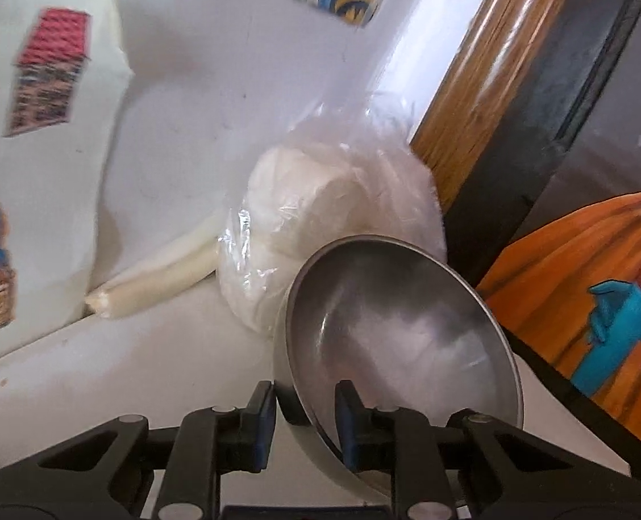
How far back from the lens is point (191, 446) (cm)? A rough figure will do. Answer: That's 8 cm.
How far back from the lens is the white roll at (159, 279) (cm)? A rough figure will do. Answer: That's 30 cm.
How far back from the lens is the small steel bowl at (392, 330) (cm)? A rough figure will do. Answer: That's 19 cm.
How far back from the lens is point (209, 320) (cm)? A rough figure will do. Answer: That's 31 cm.
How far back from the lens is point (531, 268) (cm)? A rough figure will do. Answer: That's 66 cm.
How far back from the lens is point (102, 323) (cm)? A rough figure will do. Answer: That's 26 cm.
